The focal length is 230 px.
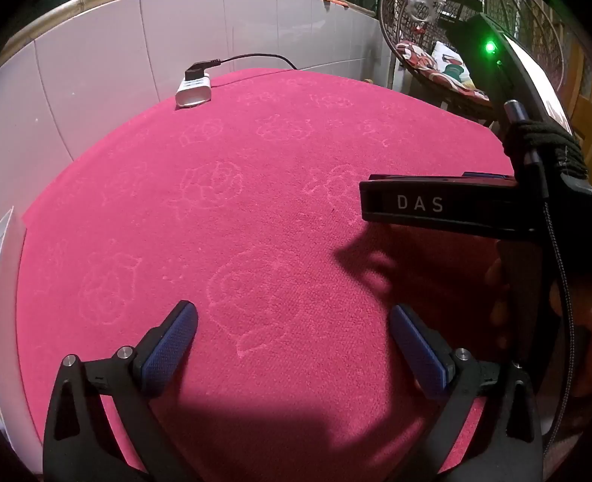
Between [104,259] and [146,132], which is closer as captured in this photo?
[104,259]

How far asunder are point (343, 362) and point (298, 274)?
0.171 feet

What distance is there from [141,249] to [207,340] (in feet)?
0.272

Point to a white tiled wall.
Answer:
[89, 71]

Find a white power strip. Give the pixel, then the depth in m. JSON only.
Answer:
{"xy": [194, 90], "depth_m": 0.266}

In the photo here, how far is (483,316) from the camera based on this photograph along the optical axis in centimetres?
10.1

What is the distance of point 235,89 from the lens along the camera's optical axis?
0.318 m

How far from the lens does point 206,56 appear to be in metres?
0.337

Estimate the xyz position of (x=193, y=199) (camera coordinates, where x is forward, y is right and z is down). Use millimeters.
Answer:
(160, -77, -31)

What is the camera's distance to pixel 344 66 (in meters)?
0.814

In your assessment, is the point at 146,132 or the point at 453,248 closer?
the point at 453,248

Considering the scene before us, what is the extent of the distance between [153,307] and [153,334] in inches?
1.72

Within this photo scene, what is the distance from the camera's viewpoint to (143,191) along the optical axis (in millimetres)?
169

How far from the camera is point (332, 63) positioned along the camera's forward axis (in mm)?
724

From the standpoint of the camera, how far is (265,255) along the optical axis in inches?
5.18

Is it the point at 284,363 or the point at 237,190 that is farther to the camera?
the point at 237,190

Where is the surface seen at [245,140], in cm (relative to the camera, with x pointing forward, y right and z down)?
(20.9, -4.9, -9.9)

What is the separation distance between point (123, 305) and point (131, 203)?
9.5 centimetres

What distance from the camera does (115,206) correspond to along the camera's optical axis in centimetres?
15.9
